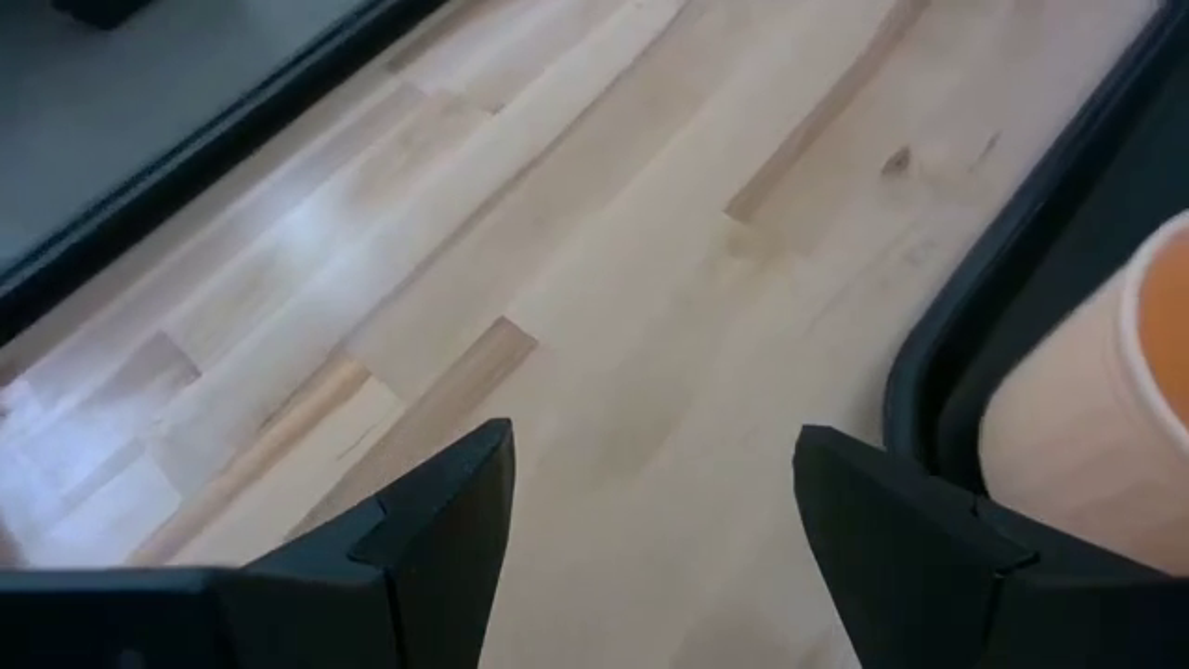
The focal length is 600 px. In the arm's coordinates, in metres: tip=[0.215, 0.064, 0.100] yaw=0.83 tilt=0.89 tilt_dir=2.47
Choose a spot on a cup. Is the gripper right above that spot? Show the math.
Cup: at (1084, 435)
Going straight down, the gripper lands at: (656, 560)
Error right in the image ≈ 0.097 m
Error up in the image ≈ 0.011 m
Image right, in the arm's axes = (cos(yaw), sin(yaw)) = (cos(0.83), sin(0.83)) = (0.675, 0.738)
Image up, in the arm's axes = (-sin(yaw), cos(yaw)) = (-0.738, 0.675)
Move = error right × image right + error up × image up = 0.097 × (0.675, 0.738) + 0.011 × (-0.738, 0.675) = (0.057, 0.079) m
Goal = tip + move = (0.215, 0.064) + (0.057, 0.079) = (0.272, 0.143) m
Distance to move = √(0.057² + 0.079²) = 0.097 m
Lined up (within 0.02 m)? 0.097 ≥ 0.02, so no
